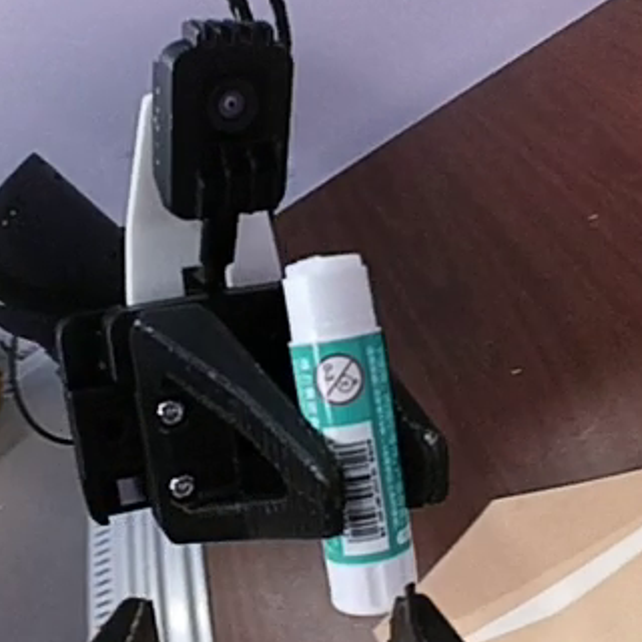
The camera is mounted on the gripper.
To drag the small white cap at (326, 289) away from the envelope, should I pull it leftward in the picture?
Answer: Yes
Suppose I mirror this picture across its horizontal axis. Would the envelope then appear on the right or left?
Answer: Right
If a loop walks image rows from top to bottom, which of the small white cap at (326, 289) or the envelope does it hit last?
Answer: The envelope
